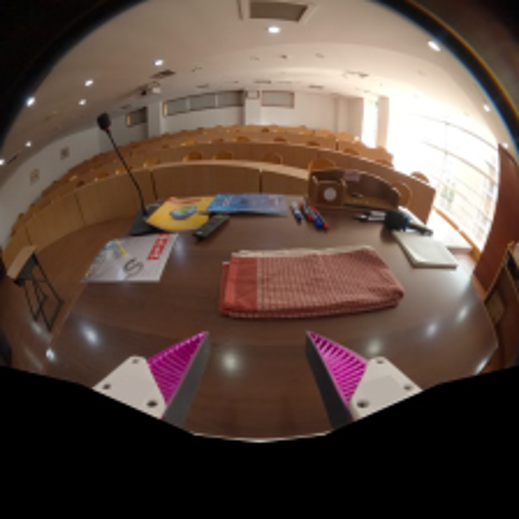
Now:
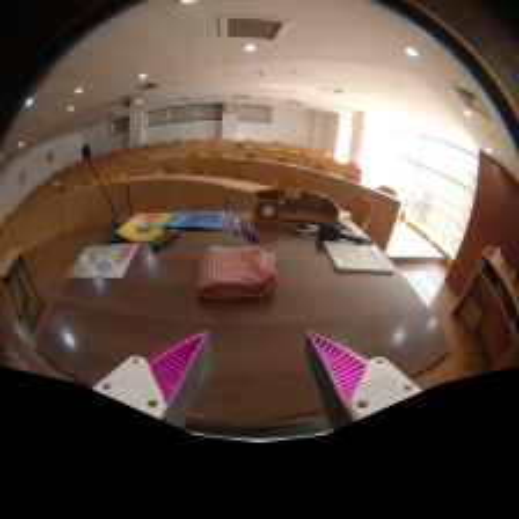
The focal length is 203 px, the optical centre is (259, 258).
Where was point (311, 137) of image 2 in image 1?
[336, 122]
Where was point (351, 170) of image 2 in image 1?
[381, 154]
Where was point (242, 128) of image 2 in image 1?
[265, 114]
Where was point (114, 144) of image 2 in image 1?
[133, 135]
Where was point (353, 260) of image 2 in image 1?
[425, 253]
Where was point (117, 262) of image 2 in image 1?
[149, 260]
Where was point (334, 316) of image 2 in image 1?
[425, 319]
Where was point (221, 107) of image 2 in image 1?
[242, 94]
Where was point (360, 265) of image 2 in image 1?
[431, 258]
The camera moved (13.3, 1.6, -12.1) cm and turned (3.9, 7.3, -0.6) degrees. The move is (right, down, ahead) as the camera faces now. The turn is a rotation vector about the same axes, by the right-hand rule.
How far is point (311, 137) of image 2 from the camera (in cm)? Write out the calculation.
Match in image 1: (336, 122)
Lens distortion: too large to triangulate
Estimated depth ≈ 641.8 cm
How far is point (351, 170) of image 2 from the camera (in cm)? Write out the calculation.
Match in image 1: (381, 154)
Lens distortion: too large to triangulate
Estimated depth ≈ 358.5 cm
